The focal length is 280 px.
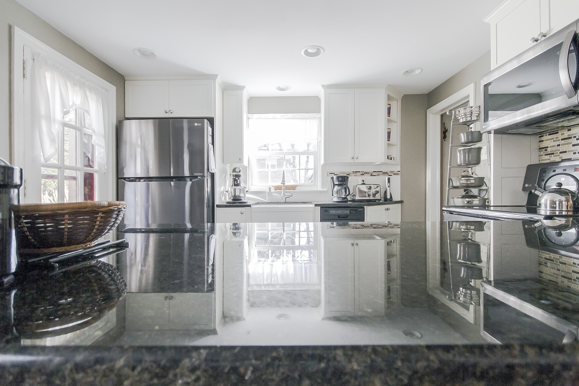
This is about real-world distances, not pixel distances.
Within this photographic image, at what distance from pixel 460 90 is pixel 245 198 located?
292 centimetres

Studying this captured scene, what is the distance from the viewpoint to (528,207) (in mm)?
1968

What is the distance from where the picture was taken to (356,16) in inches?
86.6

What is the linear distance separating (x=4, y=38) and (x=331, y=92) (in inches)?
119

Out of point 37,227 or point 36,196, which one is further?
point 36,196

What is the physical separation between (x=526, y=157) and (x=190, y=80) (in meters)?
3.37

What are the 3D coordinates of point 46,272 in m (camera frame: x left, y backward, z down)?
(0.33, -0.39, 0.11)

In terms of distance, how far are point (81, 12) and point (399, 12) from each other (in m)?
2.41

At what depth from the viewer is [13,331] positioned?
208 millimetres

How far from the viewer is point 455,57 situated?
113 inches

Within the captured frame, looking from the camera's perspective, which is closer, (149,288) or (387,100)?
(149,288)

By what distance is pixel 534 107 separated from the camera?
1644mm

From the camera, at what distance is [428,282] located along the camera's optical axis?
0.35m

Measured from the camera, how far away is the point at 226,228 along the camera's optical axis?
3.25ft

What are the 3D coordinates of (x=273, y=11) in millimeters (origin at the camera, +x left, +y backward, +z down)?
(120, -2133, -1371)

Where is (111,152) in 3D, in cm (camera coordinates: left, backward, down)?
(196, -310, -44)

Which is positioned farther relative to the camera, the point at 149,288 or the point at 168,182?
the point at 168,182

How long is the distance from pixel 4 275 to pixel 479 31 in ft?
10.5

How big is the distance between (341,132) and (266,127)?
120 cm

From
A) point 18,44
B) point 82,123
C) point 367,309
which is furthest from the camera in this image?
point 82,123

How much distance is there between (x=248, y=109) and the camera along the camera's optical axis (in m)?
4.11

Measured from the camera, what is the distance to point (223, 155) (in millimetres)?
3654

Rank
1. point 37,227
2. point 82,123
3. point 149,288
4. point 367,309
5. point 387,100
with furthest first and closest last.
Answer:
point 387,100 > point 82,123 > point 37,227 > point 149,288 > point 367,309
